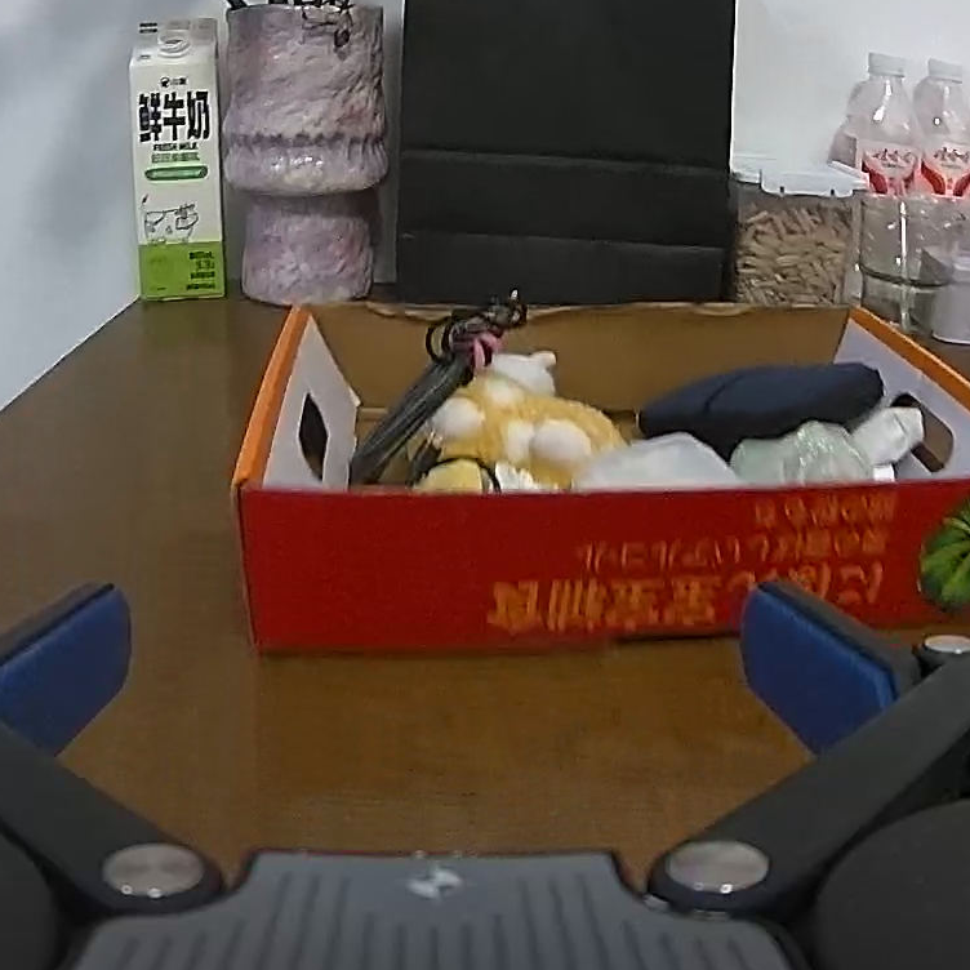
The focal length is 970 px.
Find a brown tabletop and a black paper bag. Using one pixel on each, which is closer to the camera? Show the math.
Brown tabletop: pixel (446, 753), depth ~ 29.7 cm
Black paper bag: pixel (568, 93), depth ~ 70.4 cm
Compare the depths: 29.7 < 70.4
Closer: brown tabletop
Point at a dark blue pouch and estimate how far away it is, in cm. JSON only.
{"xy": [770, 397], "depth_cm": 43.0}
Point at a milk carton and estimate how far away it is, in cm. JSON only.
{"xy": [177, 160], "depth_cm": 75.5}
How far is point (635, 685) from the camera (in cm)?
32.9
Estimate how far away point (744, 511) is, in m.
0.325
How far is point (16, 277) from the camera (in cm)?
90.7
